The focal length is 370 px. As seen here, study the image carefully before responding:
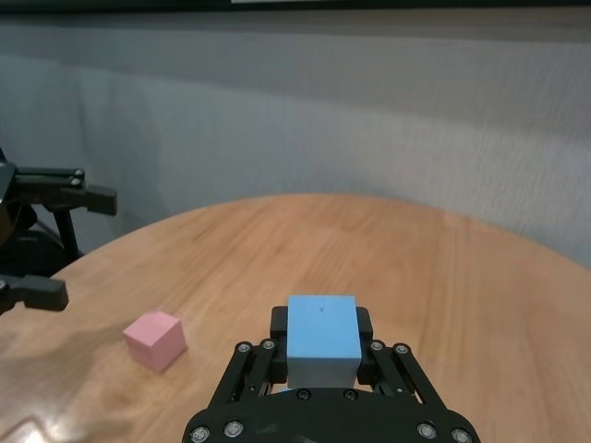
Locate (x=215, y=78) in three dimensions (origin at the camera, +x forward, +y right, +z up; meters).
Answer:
(0.666, -0.147, 0.266)

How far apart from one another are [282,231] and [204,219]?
108 mm

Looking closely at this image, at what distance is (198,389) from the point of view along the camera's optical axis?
0.857 ft

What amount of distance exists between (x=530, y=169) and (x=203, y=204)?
2.169 feet

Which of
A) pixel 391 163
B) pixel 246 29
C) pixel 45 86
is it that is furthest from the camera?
pixel 45 86

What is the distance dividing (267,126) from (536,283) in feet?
1.520

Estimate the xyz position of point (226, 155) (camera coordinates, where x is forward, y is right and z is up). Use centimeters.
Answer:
(73.7, -13.9, 13.8)

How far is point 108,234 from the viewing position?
1.346 meters

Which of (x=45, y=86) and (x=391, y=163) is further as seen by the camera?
(x=45, y=86)

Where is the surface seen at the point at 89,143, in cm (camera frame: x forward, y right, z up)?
(113.8, -65.0, 25.3)

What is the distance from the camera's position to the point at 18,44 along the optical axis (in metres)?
1.164

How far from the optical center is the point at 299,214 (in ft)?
1.607

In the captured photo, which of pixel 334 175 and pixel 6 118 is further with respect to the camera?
pixel 6 118

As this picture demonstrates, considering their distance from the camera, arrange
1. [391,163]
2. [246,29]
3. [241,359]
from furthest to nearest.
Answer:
1. [246,29]
2. [391,163]
3. [241,359]

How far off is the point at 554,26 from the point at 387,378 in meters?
0.400

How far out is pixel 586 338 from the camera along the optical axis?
29.8cm

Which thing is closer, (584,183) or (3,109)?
(584,183)

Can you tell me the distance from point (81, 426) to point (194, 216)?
28.7cm

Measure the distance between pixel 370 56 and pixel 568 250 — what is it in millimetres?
337

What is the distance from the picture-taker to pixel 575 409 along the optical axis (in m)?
0.245

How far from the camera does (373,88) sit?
49.0 cm

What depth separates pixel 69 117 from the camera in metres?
1.147

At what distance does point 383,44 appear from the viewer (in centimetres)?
45.7
